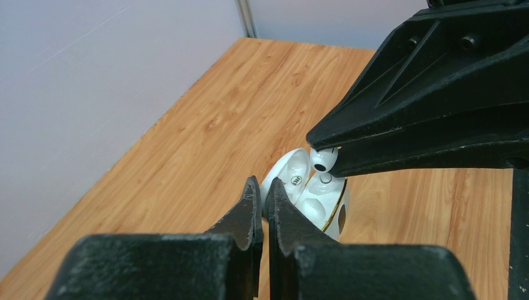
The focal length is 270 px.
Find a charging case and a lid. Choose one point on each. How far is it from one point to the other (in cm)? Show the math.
Charging case: pixel (318, 198), depth ≈ 14.5 cm
Lid: pixel (291, 169), depth ≈ 15.6 cm
Offset across the image ≈ 2.1 cm
Depth offset = 15.6 - 14.5 = 1.1 cm
Total distance = sqrt(offset across the image^2 + depth offset^2) = sqrt(2.1^2 + 1.1^2) = 2.4 cm
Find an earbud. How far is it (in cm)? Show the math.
Pixel: (324, 157)
Opposite edges: (310, 160), (335, 160)
Span in pixels = 335 - 310 = 25 px
Actual span ≈ 1.3 cm
Depth = focal length * actual span / span in pixels = 270 * 1.3 / 25 = 14.0 cm
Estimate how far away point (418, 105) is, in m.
0.105
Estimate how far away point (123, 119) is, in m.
0.593
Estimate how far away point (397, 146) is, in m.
0.126
